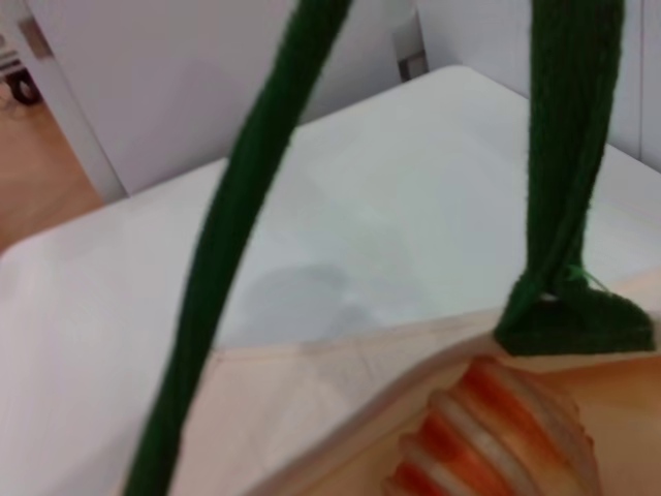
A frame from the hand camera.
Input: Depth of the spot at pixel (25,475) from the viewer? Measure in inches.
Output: approximately 16.9 in
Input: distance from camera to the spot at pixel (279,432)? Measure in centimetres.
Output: approximately 39.6 cm
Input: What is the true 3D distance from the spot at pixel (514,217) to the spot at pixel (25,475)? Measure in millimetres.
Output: approximately 404 mm
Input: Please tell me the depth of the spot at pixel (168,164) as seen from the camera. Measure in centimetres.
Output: approximately 78.7 cm
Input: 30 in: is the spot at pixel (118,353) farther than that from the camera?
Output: no
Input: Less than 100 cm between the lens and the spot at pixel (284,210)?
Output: yes
